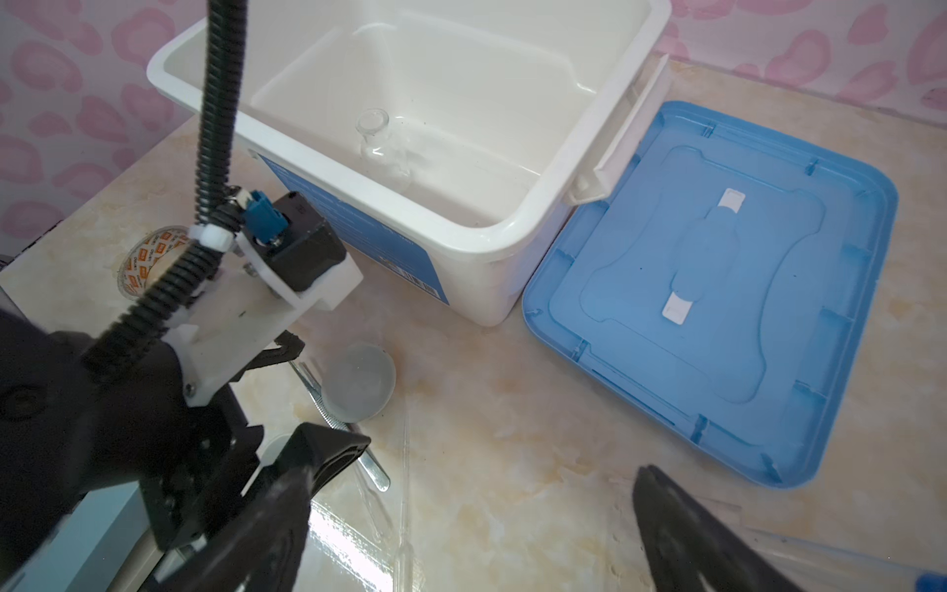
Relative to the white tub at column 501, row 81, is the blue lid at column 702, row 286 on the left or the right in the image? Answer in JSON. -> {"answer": "right"}
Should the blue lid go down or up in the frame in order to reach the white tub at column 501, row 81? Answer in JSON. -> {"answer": "up"}
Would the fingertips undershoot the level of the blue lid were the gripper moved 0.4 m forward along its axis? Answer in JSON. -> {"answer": false}
